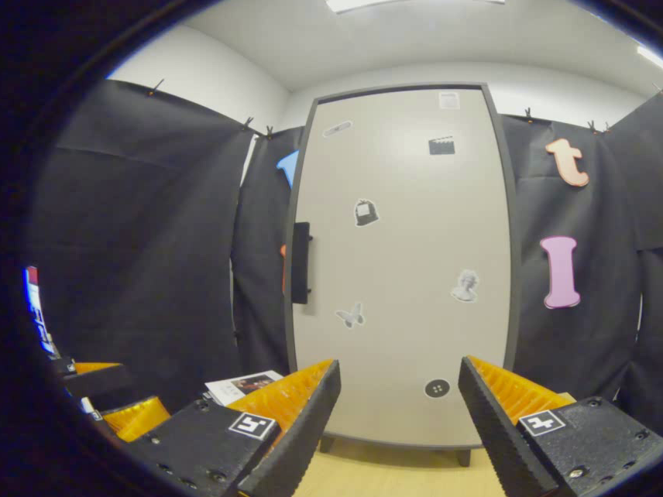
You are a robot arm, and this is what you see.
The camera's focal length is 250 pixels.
Input: I want to know how far the handle at (300, 262) is from the camera. Use millimetres.
Output: 403 mm.
Input: Estimate the camera's range to point (288, 313). Use millimetres.
Output: 433 mm.
Input: Depth check: is point (402, 175) in front of point (317, 176) from the camera's point of view?
Output: Yes.
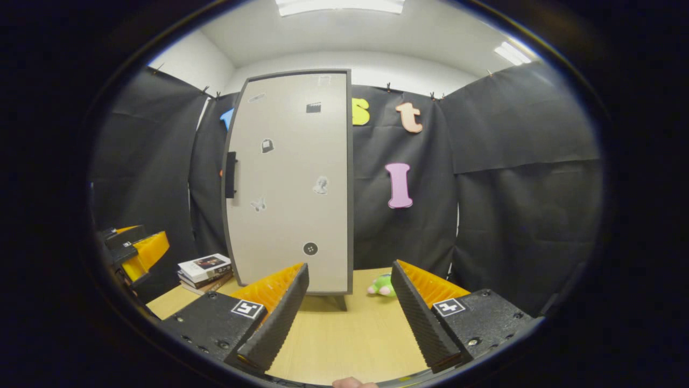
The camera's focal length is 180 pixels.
Input: I want to know how far point (268, 274) is from the camera. Use millimetres.
Output: 447 mm.
Input: Estimate the camera's range to point (287, 231). Use millimetres.
Output: 446 mm.
Input: Depth check: is point (482, 143) in front of point (366, 125) from the camera's point of view?
Output: Yes.
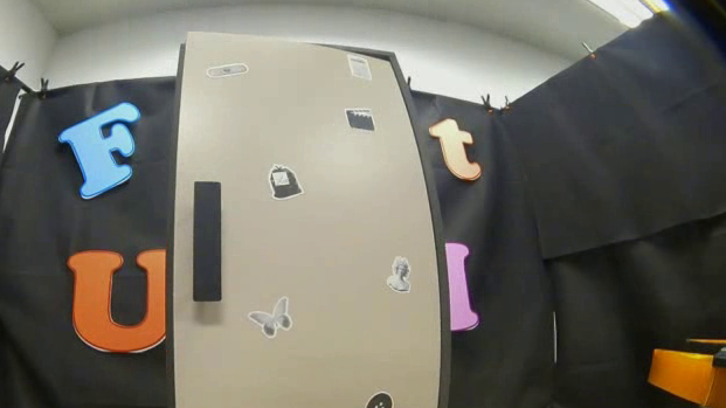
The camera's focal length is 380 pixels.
Input: I want to know how far point (154, 95) is from the camera. Use millimetres.
Output: 1083 mm.
Input: Estimate the camera's range to point (105, 81). Use millimetres.
Output: 1052 mm.
Input: Depth check: is point (486, 257) in front of point (440, 118) from the camera's point of view?
Output: Yes.
